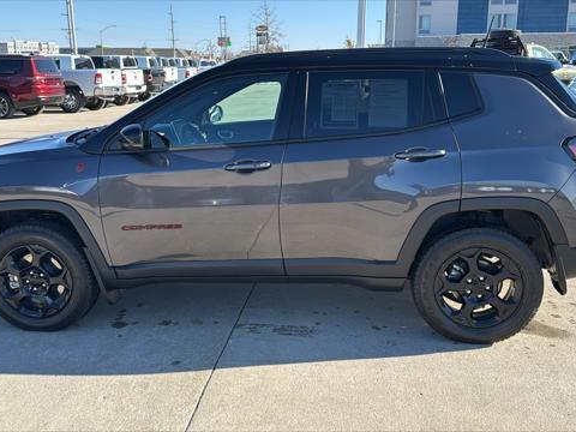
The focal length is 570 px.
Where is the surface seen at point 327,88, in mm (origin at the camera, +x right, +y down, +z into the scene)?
(240, -786, 3535)

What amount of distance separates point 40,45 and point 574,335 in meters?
70.0

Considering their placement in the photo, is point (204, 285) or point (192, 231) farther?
point (204, 285)

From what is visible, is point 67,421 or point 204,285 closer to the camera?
point 67,421

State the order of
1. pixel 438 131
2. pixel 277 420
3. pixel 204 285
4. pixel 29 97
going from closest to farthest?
pixel 277 420 < pixel 438 131 < pixel 204 285 < pixel 29 97

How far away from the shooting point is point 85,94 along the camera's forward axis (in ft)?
68.6

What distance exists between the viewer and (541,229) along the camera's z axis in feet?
11.5

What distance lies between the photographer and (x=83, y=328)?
391 centimetres

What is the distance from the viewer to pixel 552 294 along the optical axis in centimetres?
435

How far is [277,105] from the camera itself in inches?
141

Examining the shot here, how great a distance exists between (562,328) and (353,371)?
1.53 m

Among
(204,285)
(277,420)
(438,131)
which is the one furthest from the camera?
(204,285)

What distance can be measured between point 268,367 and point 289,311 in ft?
2.54

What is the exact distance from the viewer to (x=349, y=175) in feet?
11.1

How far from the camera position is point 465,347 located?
3.58 m

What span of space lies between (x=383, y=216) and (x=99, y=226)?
5.78 ft

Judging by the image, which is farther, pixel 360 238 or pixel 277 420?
pixel 360 238

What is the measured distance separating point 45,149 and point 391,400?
2632 mm

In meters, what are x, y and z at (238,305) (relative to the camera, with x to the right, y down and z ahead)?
(-0.36, 0.65, 4.21)

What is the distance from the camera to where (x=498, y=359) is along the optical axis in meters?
3.43

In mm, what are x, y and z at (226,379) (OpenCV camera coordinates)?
(-348, 923, 3239)

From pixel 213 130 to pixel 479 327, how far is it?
212 centimetres

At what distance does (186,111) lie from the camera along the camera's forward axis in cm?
368
